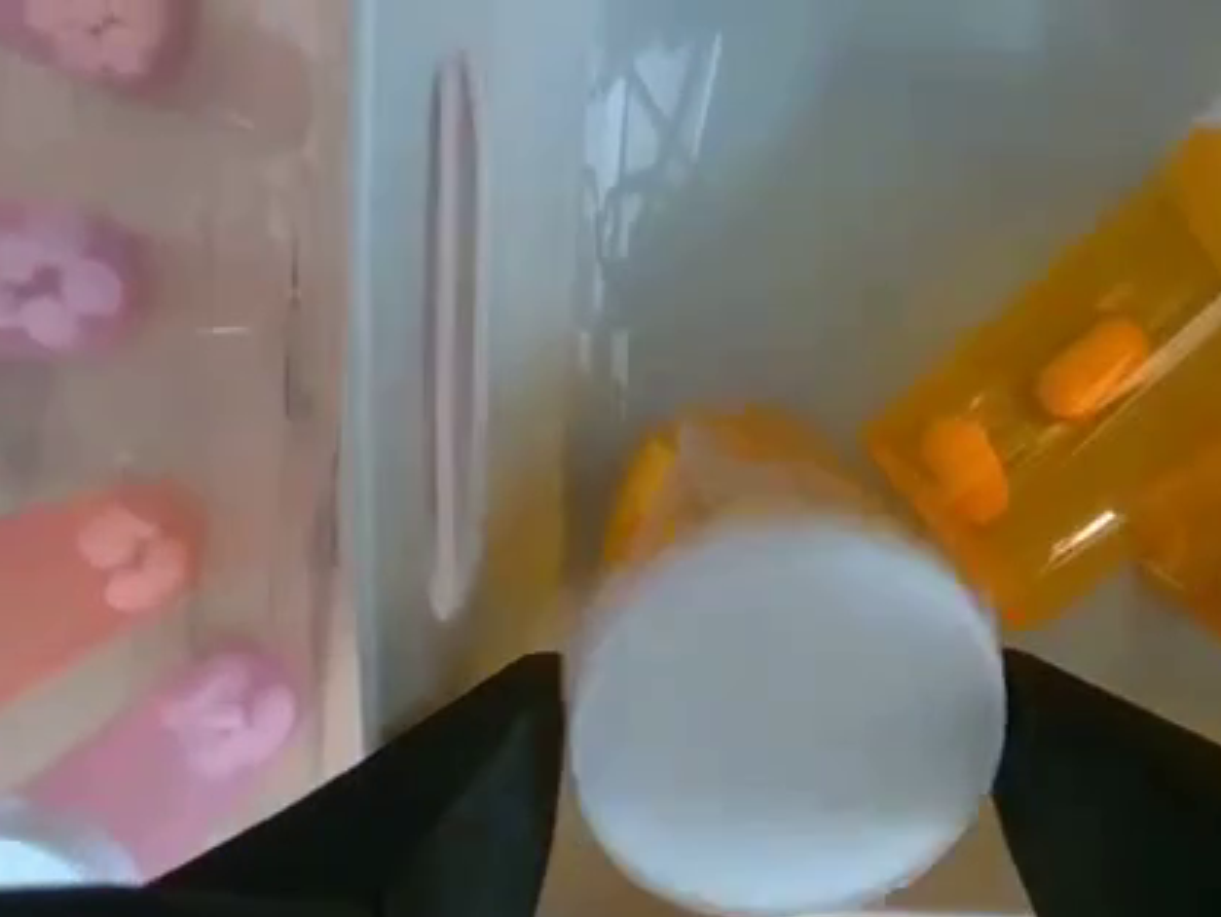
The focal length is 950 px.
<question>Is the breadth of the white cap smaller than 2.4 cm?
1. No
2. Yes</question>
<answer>1.</answer>
